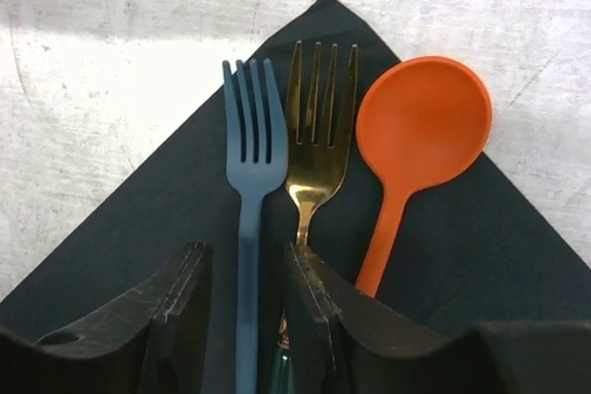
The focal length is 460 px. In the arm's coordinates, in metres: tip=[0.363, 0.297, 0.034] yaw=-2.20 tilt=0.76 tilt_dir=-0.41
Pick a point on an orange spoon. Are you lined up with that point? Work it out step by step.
Orange spoon: pixel (426, 115)
Going straight down, the gripper lands at: (251, 234)
Gap right in the image ≈ 0.058 m
Gap up in the image ≈ 0.043 m
Image right, in the arm's axes = (cos(yaw), sin(yaw)) = (cos(-2.20), sin(-2.20)) = (-0.589, -0.808)
Image up, in the arm's axes = (-sin(yaw), cos(yaw)) = (0.808, -0.589)
Move = gap right · image right + gap up · image up = 0.058 · (-0.589, -0.808) + 0.043 · (0.808, -0.589) = (0.001, -0.072) m
Goal = tip + move = (0.363, 0.297) + (0.001, -0.072) = (0.364, 0.225) m
Length of the move = √(0.001² + (-0.072)²) = 0.072 m
Lined up (within 0.02 m)? 0.072 ≥ 0.02, so no
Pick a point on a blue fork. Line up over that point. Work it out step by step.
Blue fork: pixel (256, 130)
Going straight down, the gripper lands at: (251, 234)
Gap right in the image ≈ 0.001 m
Gap up in the image ≈ 0.038 m
Image right, in the arm's axes = (cos(yaw), sin(yaw)) = (cos(-2.20), sin(-2.20)) = (-0.589, -0.808)
Image up, in the arm's axes = (-sin(yaw), cos(yaw)) = (0.808, -0.589)
Move = gap right · image right + gap up · image up = 0.001 · (-0.589, -0.808) + 0.038 · (0.808, -0.589) = (0.030, -0.023) m
Goal = tip + move = (0.363, 0.297) + (0.030, -0.023) = (0.393, 0.274) m
Length of the move = √(0.030² + (-0.023)²) = 0.038 m
Already lined up (within 0.02 m)? 0.038 ≥ 0.02, so no
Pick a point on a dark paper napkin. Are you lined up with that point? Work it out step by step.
Dark paper napkin: pixel (478, 256)
Going straight down, the gripper lands at: (251, 234)
Gap right in the image ≈ 0.080 m
Gap up in the image ≈ -0.006 m
Image right, in the arm's axes = (cos(yaw), sin(yaw)) = (cos(-2.20), sin(-2.20)) = (-0.589, -0.808)
Image up, in the arm's axes = (-sin(yaw), cos(yaw)) = (0.808, -0.589)
Move = gap right · image right + gap up · image up = 0.080 · (-0.589, -0.808) + (-0.006) · (0.808, -0.589) = (-0.052, -0.061) m
Goal = tip + move = (0.363, 0.297) + (-0.052, -0.061) = (0.311, 0.236) m
Length of the move = √((-0.052)² + (-0.061)²) = 0.080 m
Lined up (within 0.02 m)? 0.080 ≥ 0.02, so no
